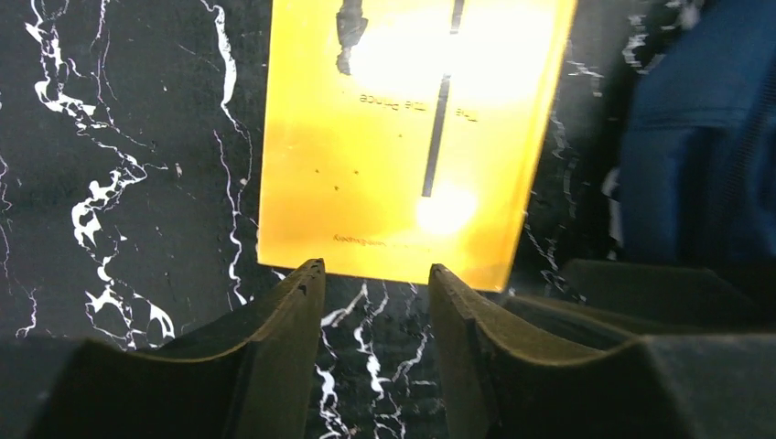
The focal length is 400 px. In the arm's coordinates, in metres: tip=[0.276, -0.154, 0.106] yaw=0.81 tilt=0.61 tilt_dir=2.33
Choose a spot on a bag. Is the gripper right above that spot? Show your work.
Bag: pixel (699, 141)
Going straight down, the gripper lands at: (371, 219)
Gap right in the picture ≈ 0.143 m
Gap up in the picture ≈ 0.047 m
Picture right, in the arm's axes = (cos(yaw), sin(yaw)) = (cos(0.81), sin(0.81)) = (0.689, 0.724)
Picture up, in the arm's axes = (-sin(yaw), cos(yaw)) = (-0.724, 0.689)
Move = gap right × picture right + gap up × picture up = 0.143 × (0.689, 0.724) + 0.047 × (-0.724, 0.689) = (0.064, 0.136) m
Target = tip + move = (0.276, -0.154) + (0.064, 0.136) = (0.340, -0.018) m
Length of the move = √(0.064² + 0.136²) = 0.150 m
Lined up (within 0.02 m)? 0.150 ≥ 0.02, so no
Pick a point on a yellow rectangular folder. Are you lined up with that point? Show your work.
Yellow rectangular folder: pixel (411, 87)
Going straight down, the gripper lands at: (371, 219)
Gap right in the picture ≈ 0.021 m
Gap up in the picture ≈ 0.071 m
Picture right, in the arm's axes = (cos(yaw), sin(yaw)) = (cos(0.81), sin(0.81)) = (0.689, 0.724)
Picture up, in the arm's axes = (-sin(yaw), cos(yaw)) = (-0.724, 0.689)
Move = gap right × picture right + gap up × picture up = 0.021 × (0.689, 0.724) + 0.071 × (-0.724, 0.689) = (-0.037, 0.064) m
Target = tip + move = (0.276, -0.154) + (-0.037, 0.064) = (0.239, -0.090) m
Length of the move = √((-0.037)² + 0.064²) = 0.074 m
Lined up (within 0.02 m)? 0.074 ≥ 0.02, so no
